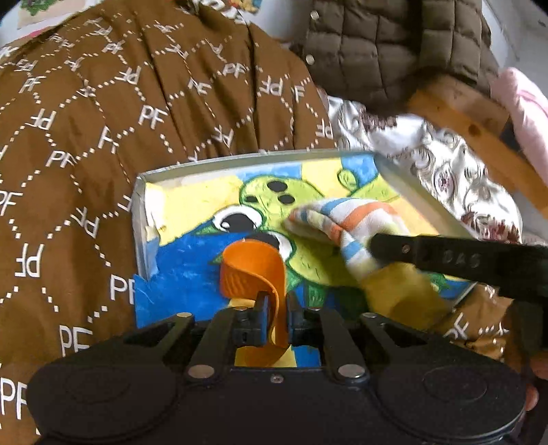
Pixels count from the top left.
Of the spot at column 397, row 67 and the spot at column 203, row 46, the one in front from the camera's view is the spot at column 203, row 46.
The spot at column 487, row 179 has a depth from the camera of 34.2 cm.
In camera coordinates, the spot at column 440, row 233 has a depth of 29.5 cm.
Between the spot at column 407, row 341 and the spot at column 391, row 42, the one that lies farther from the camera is the spot at column 391, row 42.
